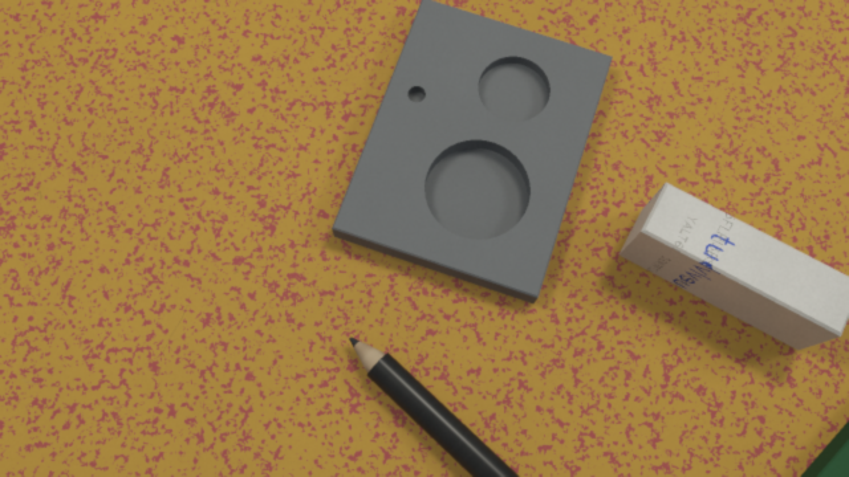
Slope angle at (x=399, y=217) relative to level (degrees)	0 degrees
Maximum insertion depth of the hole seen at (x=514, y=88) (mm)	5 mm
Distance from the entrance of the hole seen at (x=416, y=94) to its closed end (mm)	4 mm
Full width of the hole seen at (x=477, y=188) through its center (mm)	32 mm
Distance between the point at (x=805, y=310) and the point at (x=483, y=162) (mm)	103 mm
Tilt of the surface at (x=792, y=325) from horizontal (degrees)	90 degrees
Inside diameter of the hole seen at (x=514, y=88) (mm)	23 mm
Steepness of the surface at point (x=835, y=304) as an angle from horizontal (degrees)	0 degrees
